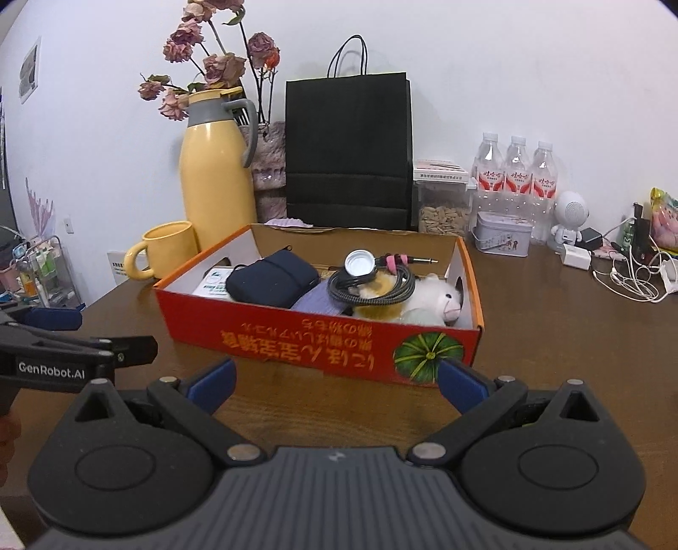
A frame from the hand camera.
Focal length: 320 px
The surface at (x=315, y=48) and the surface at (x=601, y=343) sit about 77.5 centimetres from each other.
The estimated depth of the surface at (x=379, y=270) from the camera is 34.3 centimetres.
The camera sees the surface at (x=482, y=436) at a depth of 6.0 centimetres.
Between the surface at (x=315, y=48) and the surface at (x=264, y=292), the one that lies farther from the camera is the surface at (x=315, y=48).
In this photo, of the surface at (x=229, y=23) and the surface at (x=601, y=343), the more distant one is the surface at (x=229, y=23).
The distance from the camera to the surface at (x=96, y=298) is 133.3 centimetres.
